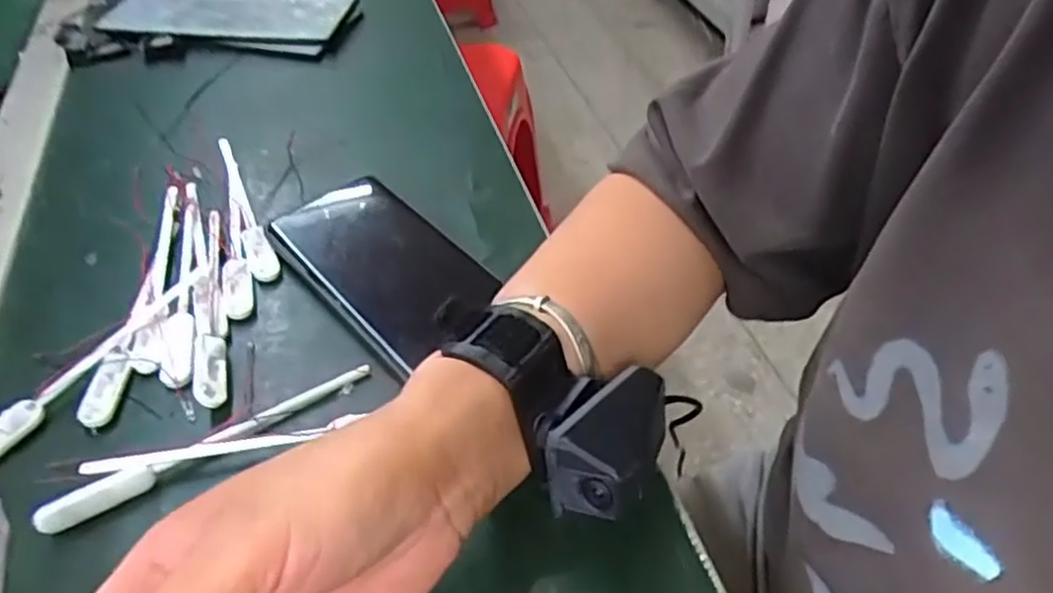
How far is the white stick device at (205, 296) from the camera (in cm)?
39.8
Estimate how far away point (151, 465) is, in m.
0.32
